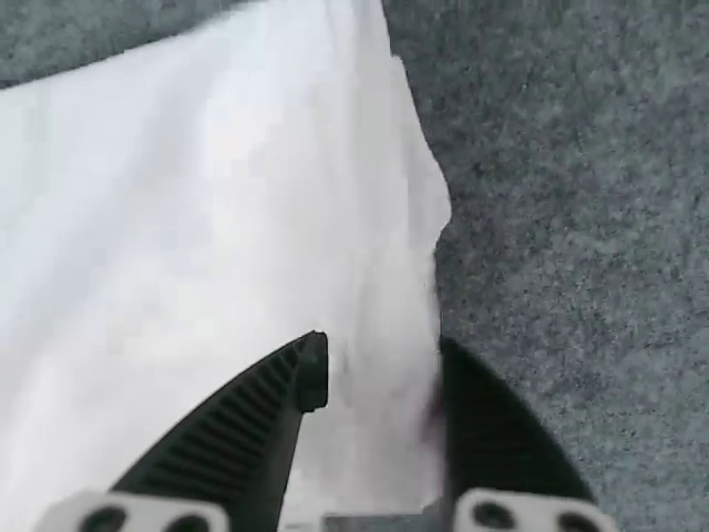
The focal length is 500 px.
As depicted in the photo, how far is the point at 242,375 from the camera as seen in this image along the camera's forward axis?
0.110 metres

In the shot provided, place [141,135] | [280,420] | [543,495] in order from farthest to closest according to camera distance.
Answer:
1. [141,135]
2. [280,420]
3. [543,495]

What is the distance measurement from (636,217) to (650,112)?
0.115ft

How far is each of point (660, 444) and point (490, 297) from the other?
82 mm

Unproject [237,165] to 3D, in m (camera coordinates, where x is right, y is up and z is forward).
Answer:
(-0.035, 0.030, 0.157)

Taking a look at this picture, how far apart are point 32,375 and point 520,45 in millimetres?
186

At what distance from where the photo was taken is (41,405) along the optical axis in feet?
0.525

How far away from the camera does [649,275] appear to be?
17.1cm

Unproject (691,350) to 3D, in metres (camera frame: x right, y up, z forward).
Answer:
(0.119, -0.031, 0.175)

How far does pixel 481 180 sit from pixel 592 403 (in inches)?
3.43

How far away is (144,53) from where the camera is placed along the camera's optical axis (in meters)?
0.161

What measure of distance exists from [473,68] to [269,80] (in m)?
0.065

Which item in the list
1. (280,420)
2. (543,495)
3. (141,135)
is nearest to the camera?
(543,495)

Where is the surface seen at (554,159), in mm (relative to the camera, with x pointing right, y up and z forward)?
(67, 34, 166)

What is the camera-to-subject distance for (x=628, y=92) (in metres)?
0.167

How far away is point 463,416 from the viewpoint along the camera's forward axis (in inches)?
3.88

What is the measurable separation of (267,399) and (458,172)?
3.91 inches

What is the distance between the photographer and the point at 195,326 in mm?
160

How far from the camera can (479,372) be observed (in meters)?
0.115

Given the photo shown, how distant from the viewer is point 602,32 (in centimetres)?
16.5

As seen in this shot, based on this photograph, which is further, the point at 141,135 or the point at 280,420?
the point at 141,135

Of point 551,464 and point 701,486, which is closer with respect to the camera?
point 551,464

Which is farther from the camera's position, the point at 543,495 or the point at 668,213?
the point at 668,213
